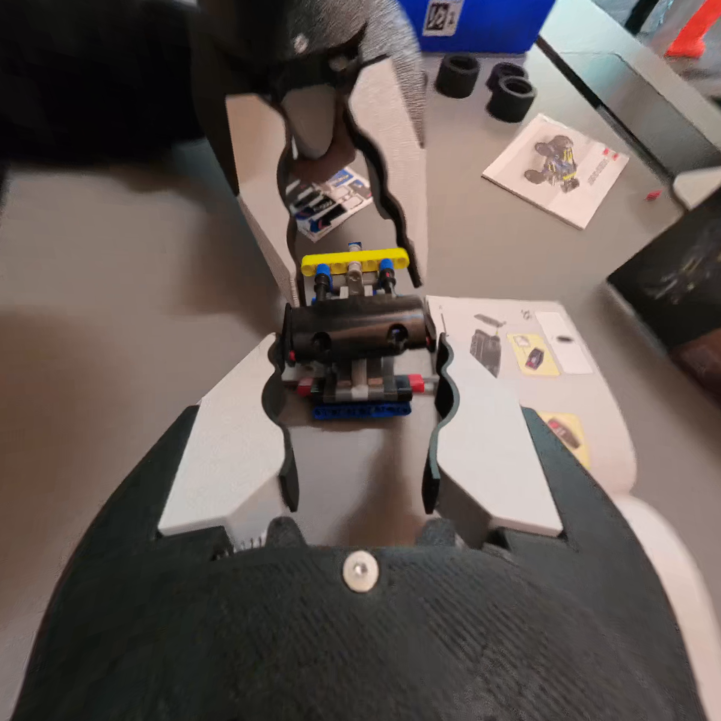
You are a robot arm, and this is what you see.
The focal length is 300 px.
(1) Measure how much further back the sticker sheet located at (331, 202) is relative to the point at (517, 658).
A: 214 mm B: 436 mm
Solution: A
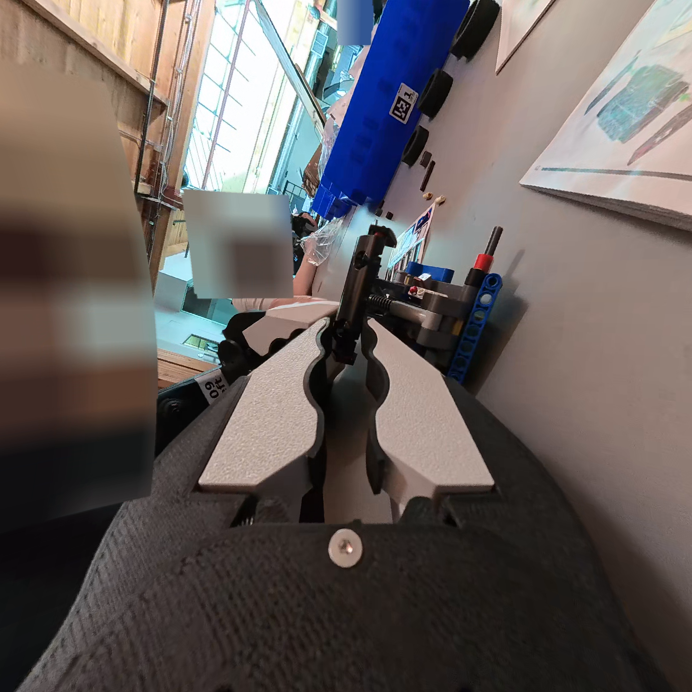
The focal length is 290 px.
(2) Measure how much further back the point at (135, 36) is relative to the black pin-jointed plastic link located at (361, 284).
A: 3384 mm B: 6878 mm C: 1664 mm D: 13982 mm
Solution: A
